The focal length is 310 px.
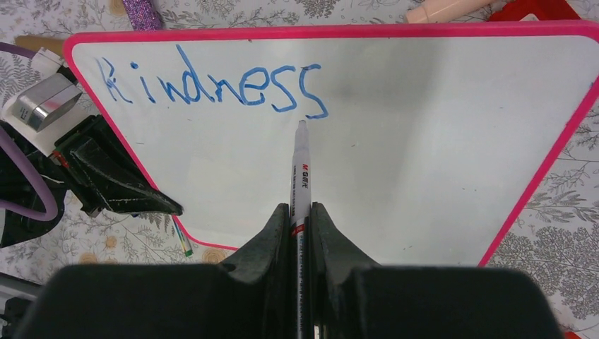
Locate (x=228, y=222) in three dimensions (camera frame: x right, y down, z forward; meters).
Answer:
(-0.085, 0.057, 0.352)

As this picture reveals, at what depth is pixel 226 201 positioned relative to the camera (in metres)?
0.322

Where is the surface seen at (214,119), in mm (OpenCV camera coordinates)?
(-70, -43, 241)

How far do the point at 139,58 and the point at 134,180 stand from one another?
0.153m

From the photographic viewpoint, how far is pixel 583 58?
15.6 cm

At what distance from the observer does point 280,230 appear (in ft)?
0.351

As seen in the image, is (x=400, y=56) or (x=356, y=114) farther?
(x=356, y=114)

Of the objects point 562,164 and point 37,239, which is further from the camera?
point 37,239

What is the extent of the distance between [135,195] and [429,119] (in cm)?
30.7

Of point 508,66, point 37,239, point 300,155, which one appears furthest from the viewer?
point 37,239

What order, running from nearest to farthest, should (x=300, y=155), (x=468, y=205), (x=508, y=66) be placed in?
(x=300, y=155) → (x=508, y=66) → (x=468, y=205)

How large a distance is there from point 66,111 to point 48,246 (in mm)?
329

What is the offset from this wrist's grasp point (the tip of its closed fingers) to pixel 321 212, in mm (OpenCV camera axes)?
(9, -2, -18)

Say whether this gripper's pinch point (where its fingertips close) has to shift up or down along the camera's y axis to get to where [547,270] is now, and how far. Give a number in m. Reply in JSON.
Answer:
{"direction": "down", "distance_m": 0.093}

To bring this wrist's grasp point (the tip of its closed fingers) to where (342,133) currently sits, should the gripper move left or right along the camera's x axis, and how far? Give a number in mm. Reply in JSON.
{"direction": "right", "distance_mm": 31}

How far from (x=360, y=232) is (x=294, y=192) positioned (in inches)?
7.64

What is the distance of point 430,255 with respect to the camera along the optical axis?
0.309m

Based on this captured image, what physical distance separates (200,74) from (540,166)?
24.3cm

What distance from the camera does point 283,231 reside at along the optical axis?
107 mm

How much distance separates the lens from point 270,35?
0.599 ft

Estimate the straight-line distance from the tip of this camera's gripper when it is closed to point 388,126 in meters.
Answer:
0.100

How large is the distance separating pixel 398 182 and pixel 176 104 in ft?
0.615

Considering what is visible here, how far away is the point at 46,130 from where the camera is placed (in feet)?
0.915

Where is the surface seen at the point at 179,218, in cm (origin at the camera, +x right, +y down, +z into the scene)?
(-14.9, 5.5, 37.1)

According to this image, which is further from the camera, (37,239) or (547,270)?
(37,239)

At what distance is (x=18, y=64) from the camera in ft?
1.635

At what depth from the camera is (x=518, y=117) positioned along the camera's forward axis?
0.186 m
